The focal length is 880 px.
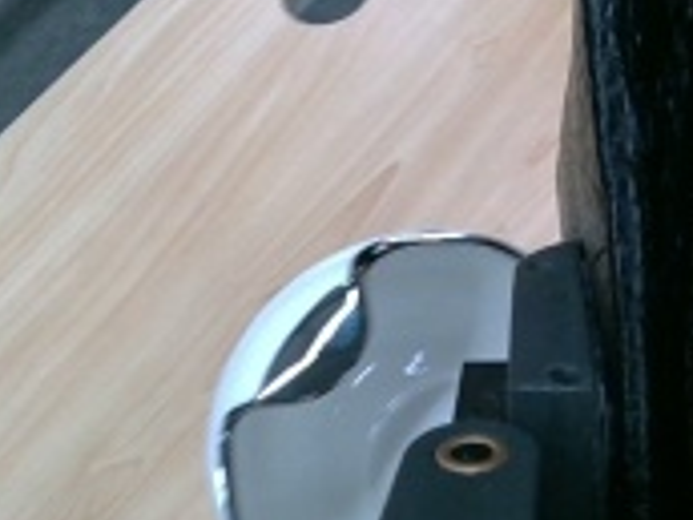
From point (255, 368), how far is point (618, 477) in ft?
0.634

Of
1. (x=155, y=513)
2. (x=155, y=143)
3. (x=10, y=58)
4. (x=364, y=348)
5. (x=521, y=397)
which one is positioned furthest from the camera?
(x=10, y=58)

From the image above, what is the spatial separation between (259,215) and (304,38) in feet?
0.333

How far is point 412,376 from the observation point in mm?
344

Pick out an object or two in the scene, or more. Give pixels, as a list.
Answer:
- wallet (666, 102)

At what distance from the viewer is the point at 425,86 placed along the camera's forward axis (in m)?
0.431

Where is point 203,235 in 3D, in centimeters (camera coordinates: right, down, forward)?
(-6.3, -1.1, 43.2)

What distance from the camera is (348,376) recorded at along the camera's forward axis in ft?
0.842

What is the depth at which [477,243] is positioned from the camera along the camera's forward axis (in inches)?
10.83

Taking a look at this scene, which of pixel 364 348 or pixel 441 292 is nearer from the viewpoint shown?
pixel 364 348

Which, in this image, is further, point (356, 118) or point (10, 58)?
point (10, 58)

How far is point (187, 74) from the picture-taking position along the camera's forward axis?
47.6 centimetres

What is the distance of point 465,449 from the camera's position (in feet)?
0.245

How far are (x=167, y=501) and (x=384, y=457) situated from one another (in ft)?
0.318

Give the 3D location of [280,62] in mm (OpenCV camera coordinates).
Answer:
(-31, -100, 462)

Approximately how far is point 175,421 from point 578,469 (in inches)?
13.23

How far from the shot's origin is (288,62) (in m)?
0.461

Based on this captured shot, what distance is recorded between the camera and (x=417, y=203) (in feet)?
1.330
